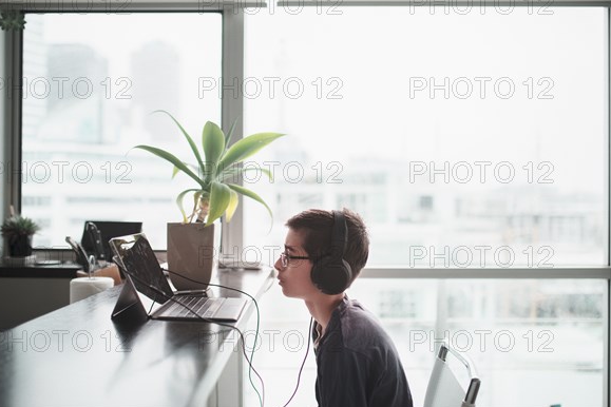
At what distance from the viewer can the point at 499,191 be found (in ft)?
9.39

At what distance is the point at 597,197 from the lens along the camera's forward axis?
289cm

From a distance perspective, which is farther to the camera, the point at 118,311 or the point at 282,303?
the point at 282,303

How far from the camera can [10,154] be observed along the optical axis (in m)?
2.84

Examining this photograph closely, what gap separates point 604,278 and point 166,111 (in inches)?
94.1

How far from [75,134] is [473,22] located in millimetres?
2135

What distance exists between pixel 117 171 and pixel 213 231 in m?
1.11

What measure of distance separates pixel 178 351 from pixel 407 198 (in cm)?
189

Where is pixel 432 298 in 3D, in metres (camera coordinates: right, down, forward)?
(0.66, 0.49, 2.88)

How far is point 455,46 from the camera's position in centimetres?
287

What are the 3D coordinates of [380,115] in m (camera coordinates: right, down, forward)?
(0.39, -0.46, 2.87)

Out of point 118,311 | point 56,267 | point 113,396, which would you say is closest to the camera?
point 113,396

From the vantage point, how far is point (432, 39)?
287 cm

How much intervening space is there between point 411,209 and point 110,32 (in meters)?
1.81

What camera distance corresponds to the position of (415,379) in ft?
9.54

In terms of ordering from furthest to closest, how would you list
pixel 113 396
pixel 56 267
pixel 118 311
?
pixel 56 267, pixel 118 311, pixel 113 396

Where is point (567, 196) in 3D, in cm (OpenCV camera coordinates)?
(136, -4, 289)

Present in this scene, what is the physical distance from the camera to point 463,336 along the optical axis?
9.49ft

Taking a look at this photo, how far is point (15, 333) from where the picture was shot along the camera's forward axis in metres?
1.31

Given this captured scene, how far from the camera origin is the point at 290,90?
9.28 ft

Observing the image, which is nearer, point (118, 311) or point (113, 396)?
point (113, 396)

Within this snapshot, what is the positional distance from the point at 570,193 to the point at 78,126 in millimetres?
2572

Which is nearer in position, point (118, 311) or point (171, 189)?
point (118, 311)
